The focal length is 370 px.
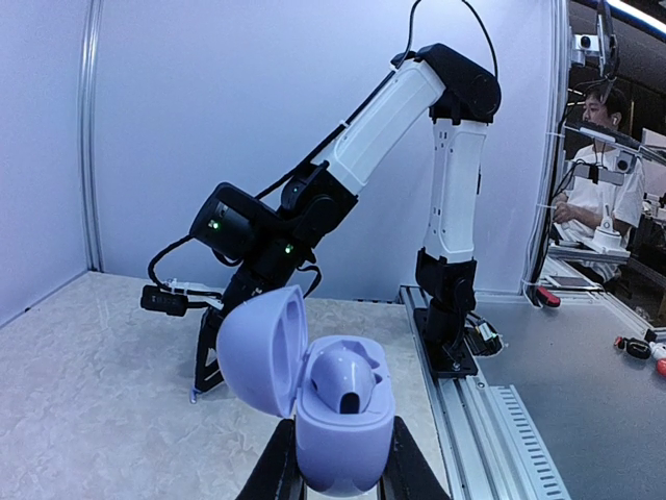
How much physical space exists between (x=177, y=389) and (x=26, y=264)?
1.513 feet

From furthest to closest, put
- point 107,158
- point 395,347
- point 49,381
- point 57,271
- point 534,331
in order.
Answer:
point 107,158 > point 57,271 > point 534,331 > point 395,347 > point 49,381

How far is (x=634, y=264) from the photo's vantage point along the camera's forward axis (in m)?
3.129

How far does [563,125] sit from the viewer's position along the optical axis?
616 mm

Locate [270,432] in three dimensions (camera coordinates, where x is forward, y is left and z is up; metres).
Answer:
(0.364, 0.070, -0.198)

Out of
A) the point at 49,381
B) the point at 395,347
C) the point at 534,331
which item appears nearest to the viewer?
the point at 49,381

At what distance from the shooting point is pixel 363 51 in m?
0.635

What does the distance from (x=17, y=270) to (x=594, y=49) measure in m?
1.235

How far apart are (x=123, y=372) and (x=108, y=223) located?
1.593 feet

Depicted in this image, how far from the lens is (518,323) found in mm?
624

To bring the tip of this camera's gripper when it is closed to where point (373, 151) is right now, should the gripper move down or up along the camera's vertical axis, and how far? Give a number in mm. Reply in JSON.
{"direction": "up", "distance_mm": 157}

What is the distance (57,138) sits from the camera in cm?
60.7

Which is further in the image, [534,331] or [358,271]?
[358,271]

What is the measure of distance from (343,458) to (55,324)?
65.2 cm

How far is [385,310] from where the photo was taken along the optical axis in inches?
26.34

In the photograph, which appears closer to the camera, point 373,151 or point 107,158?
point 373,151

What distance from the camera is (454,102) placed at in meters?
0.408

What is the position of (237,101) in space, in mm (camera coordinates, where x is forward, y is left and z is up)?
(675, 191, 297)

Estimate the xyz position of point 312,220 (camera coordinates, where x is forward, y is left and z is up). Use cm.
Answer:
(38.4, 2.2, 3.2)

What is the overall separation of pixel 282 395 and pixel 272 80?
0.699 m

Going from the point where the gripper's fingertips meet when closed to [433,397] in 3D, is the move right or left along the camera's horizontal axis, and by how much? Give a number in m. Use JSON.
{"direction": "right", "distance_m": 0.126}

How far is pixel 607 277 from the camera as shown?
117.2cm

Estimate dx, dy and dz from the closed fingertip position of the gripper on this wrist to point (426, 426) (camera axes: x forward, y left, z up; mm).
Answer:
(289, -105, -152)

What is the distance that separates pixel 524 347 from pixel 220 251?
0.497 meters

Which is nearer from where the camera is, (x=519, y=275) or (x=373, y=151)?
(x=373, y=151)

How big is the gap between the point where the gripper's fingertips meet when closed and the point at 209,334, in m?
0.320

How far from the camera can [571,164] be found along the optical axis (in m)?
0.651
